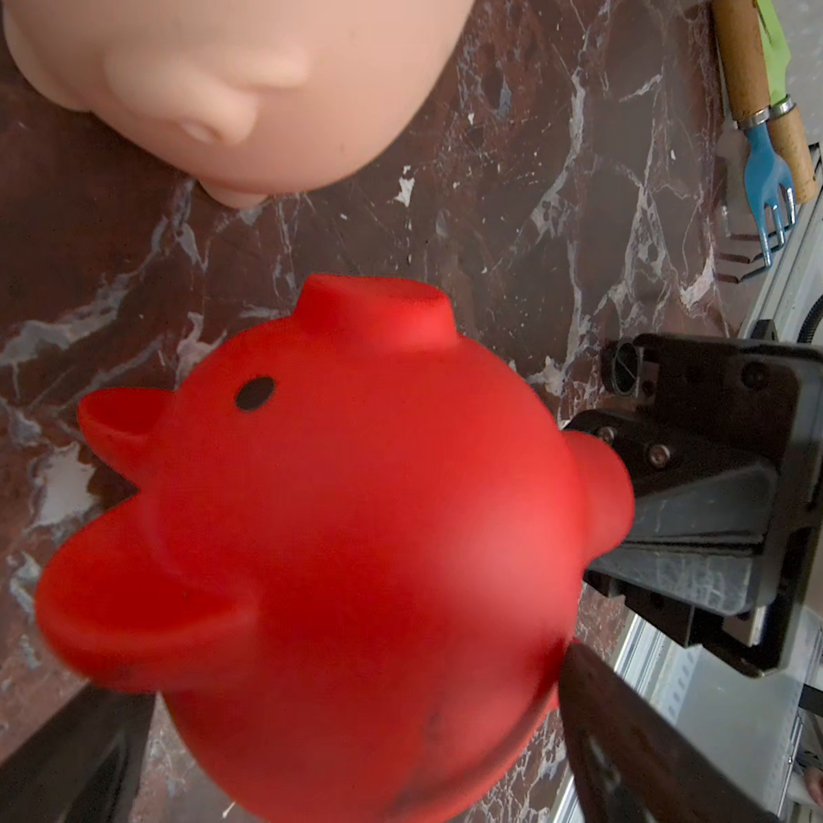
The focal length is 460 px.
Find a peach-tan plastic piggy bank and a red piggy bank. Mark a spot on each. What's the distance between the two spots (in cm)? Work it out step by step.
Peach-tan plastic piggy bank: at (263, 92), depth ≈ 7.5 cm
Red piggy bank: at (327, 581), depth ≈ 6.9 cm
Gap across the image ≈ 7.3 cm
Depth gap = 7.5 - 6.9 = 0.6 cm
Distance = √(gap across the image² + depth gap²) = √(7.3² + 0.6²) = 7.3 cm
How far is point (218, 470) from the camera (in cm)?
7.3
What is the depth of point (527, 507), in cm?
7.7
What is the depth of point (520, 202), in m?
0.23
